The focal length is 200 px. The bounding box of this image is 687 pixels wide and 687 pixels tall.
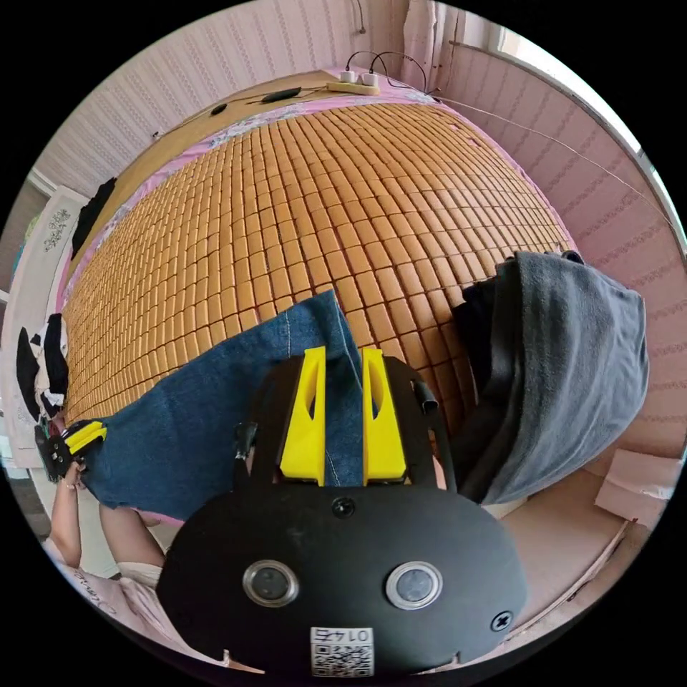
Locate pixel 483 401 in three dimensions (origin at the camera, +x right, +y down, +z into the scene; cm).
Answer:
(10.8, 3.8, 13.1)

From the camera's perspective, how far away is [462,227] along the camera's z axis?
0.219 metres

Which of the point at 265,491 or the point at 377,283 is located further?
the point at 377,283

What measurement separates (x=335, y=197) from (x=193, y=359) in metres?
0.284

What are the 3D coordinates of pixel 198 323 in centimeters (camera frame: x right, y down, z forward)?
(-19.4, -3.8, 22.5)

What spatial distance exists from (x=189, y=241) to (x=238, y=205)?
0.104 meters

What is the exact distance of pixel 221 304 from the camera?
0.226 metres

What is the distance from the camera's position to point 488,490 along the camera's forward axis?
4.74 inches

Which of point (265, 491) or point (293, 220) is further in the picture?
point (293, 220)

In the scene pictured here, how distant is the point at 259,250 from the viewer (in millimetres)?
232

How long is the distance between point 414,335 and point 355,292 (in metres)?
0.079

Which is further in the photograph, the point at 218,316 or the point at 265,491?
the point at 218,316

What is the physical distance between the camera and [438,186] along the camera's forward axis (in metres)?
0.229

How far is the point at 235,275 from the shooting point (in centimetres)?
23.0

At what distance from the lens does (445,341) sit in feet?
0.658

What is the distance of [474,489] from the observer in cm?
13.3

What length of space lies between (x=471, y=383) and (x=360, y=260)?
0.186 meters

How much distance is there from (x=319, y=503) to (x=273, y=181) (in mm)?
397

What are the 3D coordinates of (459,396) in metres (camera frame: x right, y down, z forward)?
(0.123, 0.047, 0.193)

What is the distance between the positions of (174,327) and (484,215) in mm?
491

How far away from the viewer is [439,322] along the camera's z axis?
0.204 meters
